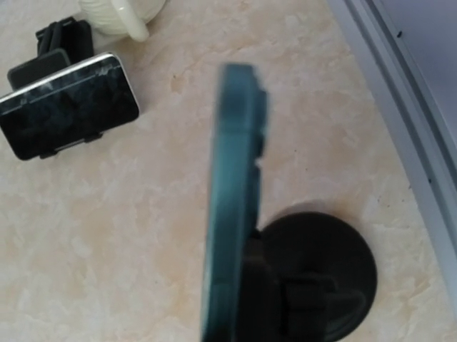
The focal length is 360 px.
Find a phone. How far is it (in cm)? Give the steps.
Pixel: (56, 113)
Edges: (51, 74), (81, 141)
Span in the image = sqrt((81 - 51)^2 + (141 - 74)^2) = 73 px
Real span ≈ 7.0 cm
Distance = focal length * real span / span in the image = 360 * 7.0 / 73 = 34.5 cm
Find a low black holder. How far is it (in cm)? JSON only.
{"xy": [297, 254], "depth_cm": 30.3}
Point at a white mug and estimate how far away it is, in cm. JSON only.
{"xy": [113, 17], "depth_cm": 35.1}
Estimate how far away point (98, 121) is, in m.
0.336
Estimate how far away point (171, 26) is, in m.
0.382
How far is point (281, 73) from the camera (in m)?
0.348
